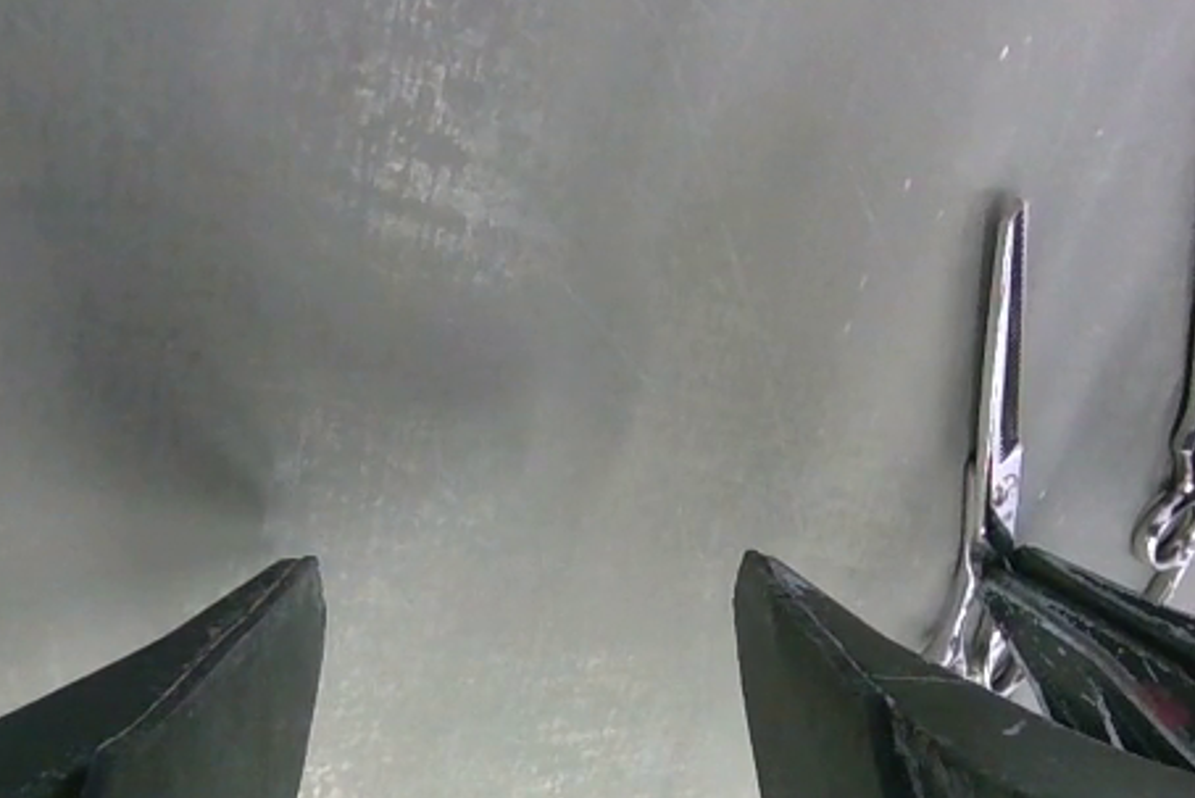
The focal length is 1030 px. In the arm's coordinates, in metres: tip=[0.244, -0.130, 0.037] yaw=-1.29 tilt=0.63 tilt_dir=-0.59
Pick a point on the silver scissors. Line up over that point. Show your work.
Silver scissors: at (1169, 530)
Spot straight below the gripper: (449, 504)
Gap right in the picture ~ 0.222 m
Gap up in the picture ~ -0.071 m
Picture right, in the arm's axes = (cos(yaw), sin(yaw)) = (cos(-1.29), sin(-1.29)) = (0.277, -0.961)
Picture up, in the arm's axes = (-sin(yaw), cos(yaw)) = (0.961, 0.277)
Move = gap right * picture right + gap up * picture up = 0.222 * (0.277, -0.961) + (-0.071) * (0.961, 0.277) = (-0.007, -0.233) m
Goal = tip + move = (0.244, -0.130) + (-0.007, -0.233) = (0.237, -0.363) m
Distance to move = sqrt((-0.007)**2 + (-0.233)**2) = 0.233 m
Lined up before the move (within 0.02 m)? 0.233 >= 0.02, so no
